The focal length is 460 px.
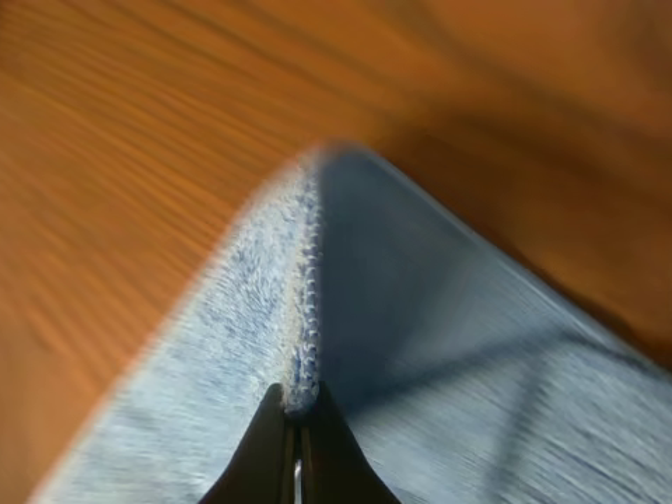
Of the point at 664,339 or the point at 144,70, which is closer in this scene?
the point at 664,339

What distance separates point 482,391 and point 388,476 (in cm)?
5.0

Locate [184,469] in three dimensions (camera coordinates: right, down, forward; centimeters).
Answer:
(-7.5, 10.7, 21.6)

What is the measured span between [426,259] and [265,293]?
70 mm

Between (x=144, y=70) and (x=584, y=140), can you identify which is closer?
(x=584, y=140)

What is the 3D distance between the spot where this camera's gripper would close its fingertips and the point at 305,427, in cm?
2.3

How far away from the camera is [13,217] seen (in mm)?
273

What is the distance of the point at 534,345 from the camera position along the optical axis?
0.503 feet

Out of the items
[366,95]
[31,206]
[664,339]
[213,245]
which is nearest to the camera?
[664,339]

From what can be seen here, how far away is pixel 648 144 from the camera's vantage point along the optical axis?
140mm

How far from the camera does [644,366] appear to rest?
0.465ft

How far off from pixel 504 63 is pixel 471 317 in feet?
0.280

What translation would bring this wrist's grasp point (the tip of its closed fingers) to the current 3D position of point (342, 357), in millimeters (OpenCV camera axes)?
(12, 7, 86)

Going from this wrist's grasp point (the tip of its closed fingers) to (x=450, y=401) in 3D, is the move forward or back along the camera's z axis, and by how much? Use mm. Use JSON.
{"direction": "forward", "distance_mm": 70}

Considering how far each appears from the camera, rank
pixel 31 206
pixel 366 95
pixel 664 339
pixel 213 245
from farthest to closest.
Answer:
pixel 31 206, pixel 213 245, pixel 366 95, pixel 664 339

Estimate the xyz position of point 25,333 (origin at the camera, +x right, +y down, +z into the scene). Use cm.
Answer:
(-19.7, 5.2, 26.9)

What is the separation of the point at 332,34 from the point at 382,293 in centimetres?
10.4

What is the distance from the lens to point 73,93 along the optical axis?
0.246 m

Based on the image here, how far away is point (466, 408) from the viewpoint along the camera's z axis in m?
0.162

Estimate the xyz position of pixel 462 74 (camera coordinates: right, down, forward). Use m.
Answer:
(0.043, -0.061, 0.160)

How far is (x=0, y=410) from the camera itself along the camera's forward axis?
283 millimetres

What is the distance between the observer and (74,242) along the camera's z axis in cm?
24.7

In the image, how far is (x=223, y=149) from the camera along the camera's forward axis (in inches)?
7.99

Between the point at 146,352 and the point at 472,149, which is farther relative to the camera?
the point at 146,352

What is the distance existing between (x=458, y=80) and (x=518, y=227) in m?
0.054

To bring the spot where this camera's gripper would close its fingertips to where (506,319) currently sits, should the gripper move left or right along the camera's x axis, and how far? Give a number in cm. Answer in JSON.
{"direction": "right", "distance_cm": 6.6}

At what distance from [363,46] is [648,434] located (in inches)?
6.23
